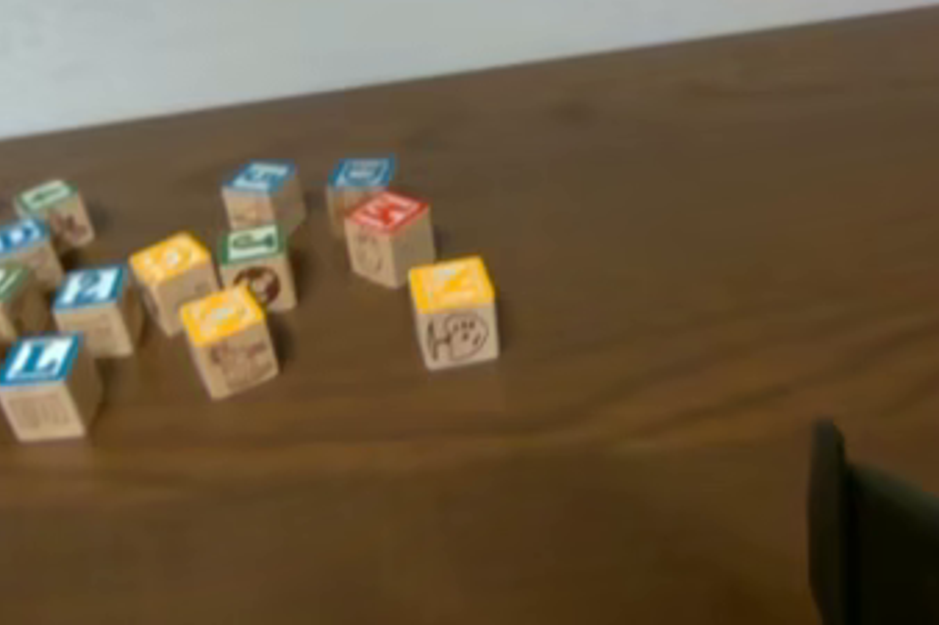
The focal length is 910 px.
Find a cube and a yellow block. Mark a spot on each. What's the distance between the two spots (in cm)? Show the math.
Cube: at (51, 387), depth ≈ 34.7 cm
Yellow block: at (451, 287), depth ≈ 35.2 cm
Gap across the image ≈ 15.9 cm
Depth gap = 35.2 − 34.7 = 0.5 cm
Distance = √(gap across the image² + depth gap²) = √(15.9² + 0.5²) = 15.9 cm
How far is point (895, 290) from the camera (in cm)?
35.5
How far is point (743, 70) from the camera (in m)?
0.545
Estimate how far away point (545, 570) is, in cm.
27.4
